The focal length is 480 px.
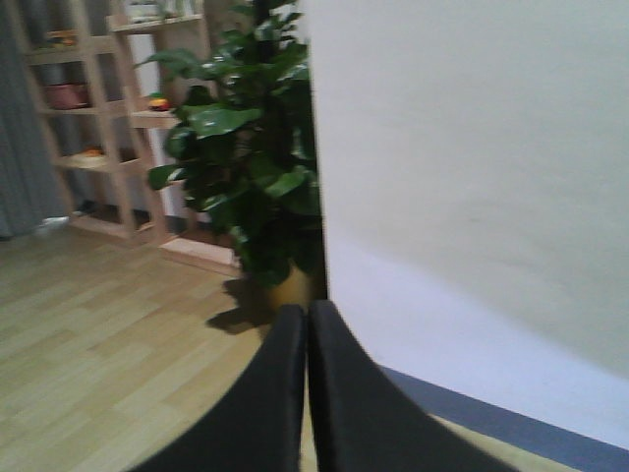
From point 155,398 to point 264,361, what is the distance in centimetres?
171.2

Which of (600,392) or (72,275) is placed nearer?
(600,392)

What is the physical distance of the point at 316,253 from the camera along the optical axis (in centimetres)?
176.9

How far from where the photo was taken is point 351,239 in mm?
1421

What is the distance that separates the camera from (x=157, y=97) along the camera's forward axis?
8.394 ft

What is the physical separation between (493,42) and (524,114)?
16.2 cm

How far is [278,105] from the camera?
166.2 cm

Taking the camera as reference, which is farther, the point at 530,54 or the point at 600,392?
the point at 600,392

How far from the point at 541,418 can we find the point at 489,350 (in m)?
0.210

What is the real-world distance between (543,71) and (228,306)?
1595 mm

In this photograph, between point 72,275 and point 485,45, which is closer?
point 485,45

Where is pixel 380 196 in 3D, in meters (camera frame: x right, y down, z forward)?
(0.202, -0.051, 1.311)

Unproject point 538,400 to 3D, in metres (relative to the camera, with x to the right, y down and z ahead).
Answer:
(0.590, 0.471, 1.256)

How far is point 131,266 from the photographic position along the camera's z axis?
8.747 feet

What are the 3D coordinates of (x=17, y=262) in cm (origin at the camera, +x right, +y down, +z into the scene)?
(-167.6, 27.2, 286.4)

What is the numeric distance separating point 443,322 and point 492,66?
0.673 metres

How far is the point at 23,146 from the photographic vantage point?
3.232m

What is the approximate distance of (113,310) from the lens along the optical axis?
2.220 meters

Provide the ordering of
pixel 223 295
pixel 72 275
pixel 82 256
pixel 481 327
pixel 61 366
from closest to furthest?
pixel 481 327 → pixel 61 366 → pixel 223 295 → pixel 72 275 → pixel 82 256

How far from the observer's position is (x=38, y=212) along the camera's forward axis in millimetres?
3358

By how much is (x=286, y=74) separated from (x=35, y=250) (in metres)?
2.280

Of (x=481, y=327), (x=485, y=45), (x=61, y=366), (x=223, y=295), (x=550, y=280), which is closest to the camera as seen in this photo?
(x=485, y=45)

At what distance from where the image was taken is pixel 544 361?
1204mm
